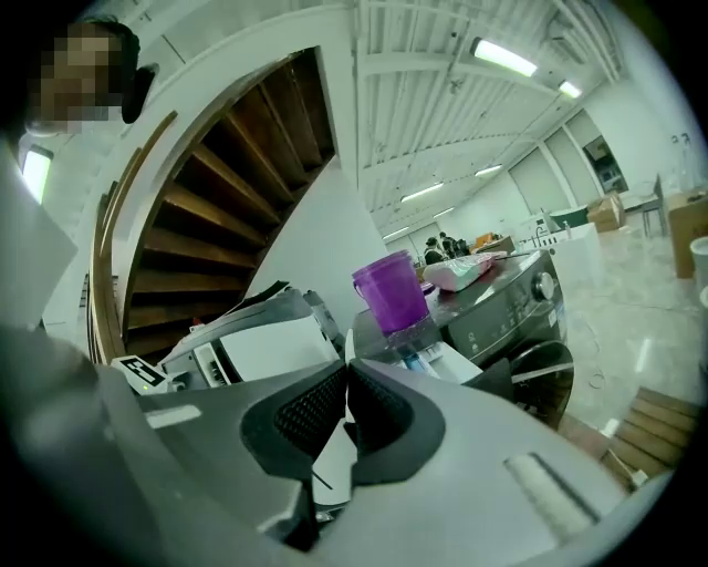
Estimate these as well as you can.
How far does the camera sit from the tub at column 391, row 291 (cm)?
Around 37.3 cm.

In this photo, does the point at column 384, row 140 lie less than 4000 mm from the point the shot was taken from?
yes

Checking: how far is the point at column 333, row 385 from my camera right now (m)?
I'd estimate 0.091 m.

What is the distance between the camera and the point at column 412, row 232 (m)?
Around 4.510 m.

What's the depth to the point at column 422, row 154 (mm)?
Somewhere near 2393 mm.

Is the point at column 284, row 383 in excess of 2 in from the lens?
yes

